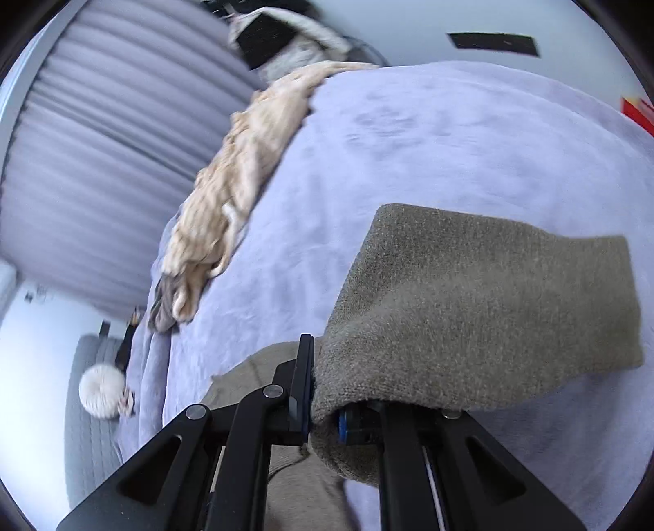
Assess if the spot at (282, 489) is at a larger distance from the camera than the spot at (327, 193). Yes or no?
No.
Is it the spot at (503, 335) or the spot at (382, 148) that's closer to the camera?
spot at (503, 335)
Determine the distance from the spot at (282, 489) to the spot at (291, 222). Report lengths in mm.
344
